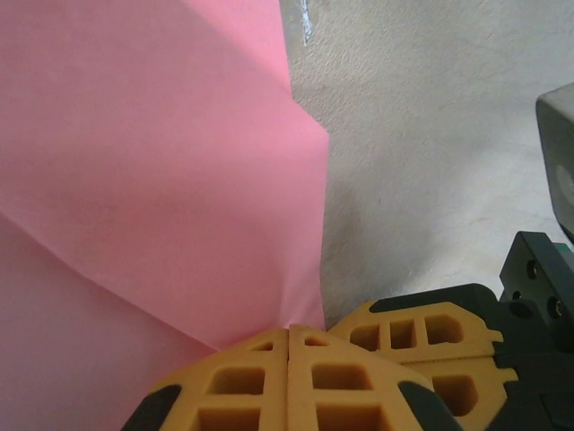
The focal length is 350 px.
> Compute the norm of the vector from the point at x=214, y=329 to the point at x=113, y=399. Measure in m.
0.025
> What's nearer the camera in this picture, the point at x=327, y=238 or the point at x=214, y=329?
point at x=214, y=329
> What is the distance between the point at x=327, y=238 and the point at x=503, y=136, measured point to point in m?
0.147
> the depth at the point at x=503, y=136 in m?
0.195
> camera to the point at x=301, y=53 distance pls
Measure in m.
0.085
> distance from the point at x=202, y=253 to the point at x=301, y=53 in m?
0.054
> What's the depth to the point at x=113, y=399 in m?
0.074
